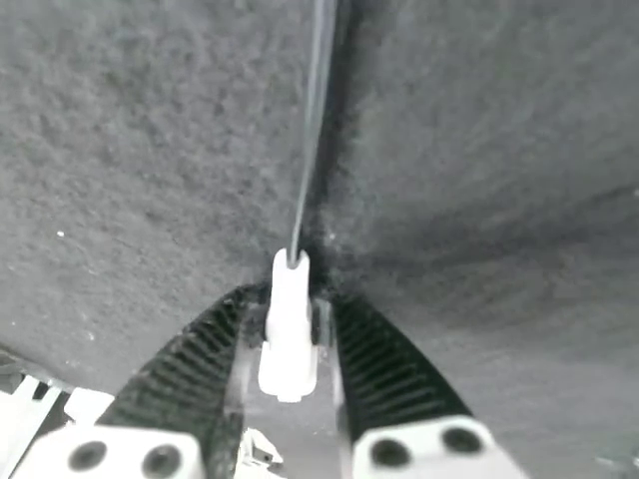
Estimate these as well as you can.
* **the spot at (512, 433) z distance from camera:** 16 centimetres
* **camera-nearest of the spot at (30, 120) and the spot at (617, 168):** the spot at (617, 168)
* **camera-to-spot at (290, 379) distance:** 12 centimetres
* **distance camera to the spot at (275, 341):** 12 centimetres
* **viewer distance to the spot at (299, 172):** 9 centimetres
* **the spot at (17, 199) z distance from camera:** 13 centimetres
